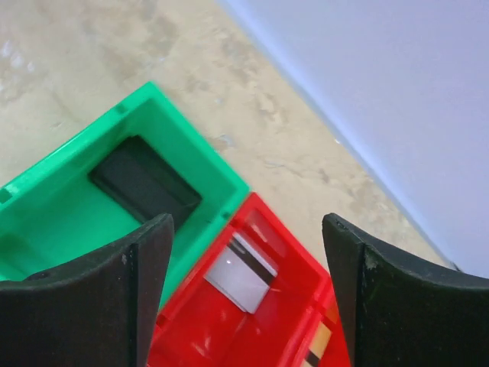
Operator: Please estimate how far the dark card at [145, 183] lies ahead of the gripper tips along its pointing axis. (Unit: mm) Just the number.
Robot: 98
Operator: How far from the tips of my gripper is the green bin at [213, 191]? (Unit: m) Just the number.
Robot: 0.133
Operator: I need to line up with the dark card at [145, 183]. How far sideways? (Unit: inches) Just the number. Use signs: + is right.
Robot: -3.8
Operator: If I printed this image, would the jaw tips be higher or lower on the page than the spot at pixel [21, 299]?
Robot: higher
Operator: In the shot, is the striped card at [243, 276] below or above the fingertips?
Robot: below
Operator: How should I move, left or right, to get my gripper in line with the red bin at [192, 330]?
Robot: left
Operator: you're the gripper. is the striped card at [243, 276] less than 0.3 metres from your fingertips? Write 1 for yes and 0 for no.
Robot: 1
